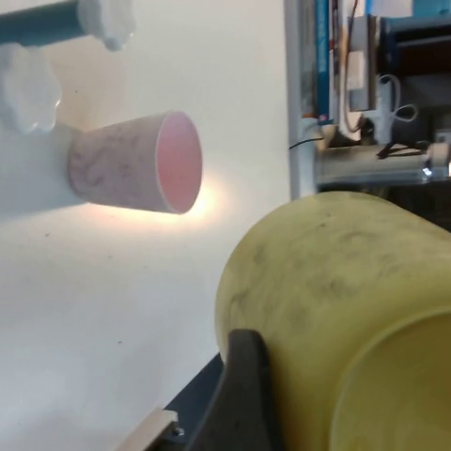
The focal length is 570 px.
Prompt: Before the grasp: does the pink cup fit within a 48mm grip aperture?
1. Yes 2. No
Response: 2.

Prompt: How long is the pink cup physically?
1. 180mm 2. 101mm 3. 56mm 4. 32mm
Response: 2.

